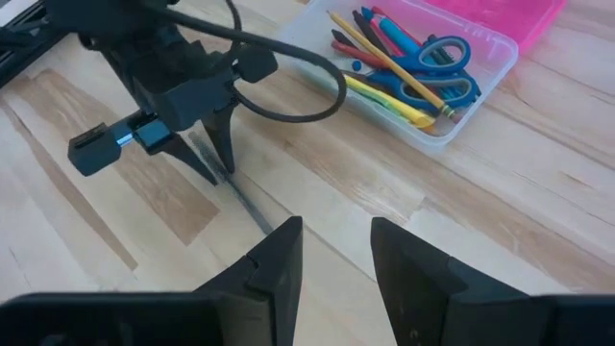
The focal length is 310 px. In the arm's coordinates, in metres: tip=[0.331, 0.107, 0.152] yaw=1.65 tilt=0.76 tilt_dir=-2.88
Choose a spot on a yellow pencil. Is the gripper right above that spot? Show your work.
Yellow pencil: at (421, 89)
Going straight down, the gripper lands at: (353, 272)
Gap right in the image ≈ 0.071 m
Gap up in the image ≈ 0.159 m
Image right, in the arm's axes = (cos(yaw), sin(yaw)) = (cos(1.65), sin(1.65)) = (-0.079, 0.997)
Image up, in the arm's axes = (-sin(yaw), cos(yaw)) = (-0.997, -0.079)
Move = gap right * image right + gap up * image up = 0.071 * (-0.079, 0.997) + 0.159 * (-0.997, -0.079) = (-0.164, 0.058) m
Goal = tip + move = (0.331, 0.107) + (-0.164, 0.058) = (0.167, 0.165) m
Distance to move = sqrt((-0.164)^2 + 0.058^2) = 0.174 m
Lined up (within 0.02 m)? 0.174 >= 0.02, so no
